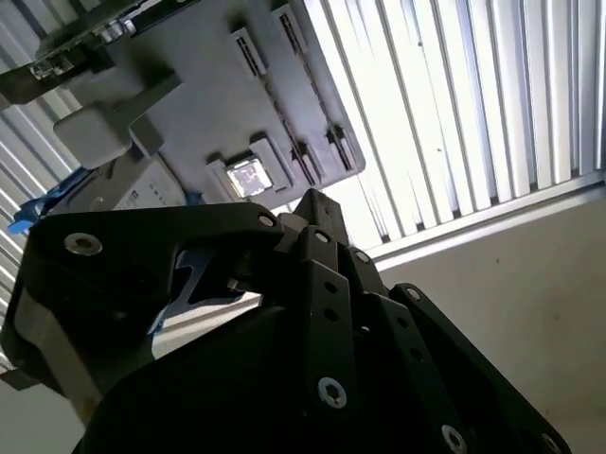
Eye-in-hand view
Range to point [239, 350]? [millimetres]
72
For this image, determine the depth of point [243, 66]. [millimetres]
293
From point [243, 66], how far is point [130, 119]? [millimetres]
112
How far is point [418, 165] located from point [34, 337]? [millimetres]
348
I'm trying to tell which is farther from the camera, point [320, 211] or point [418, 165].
point [418, 165]
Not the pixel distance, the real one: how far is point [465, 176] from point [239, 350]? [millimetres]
357
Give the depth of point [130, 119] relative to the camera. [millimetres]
218
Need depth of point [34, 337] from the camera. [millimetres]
72
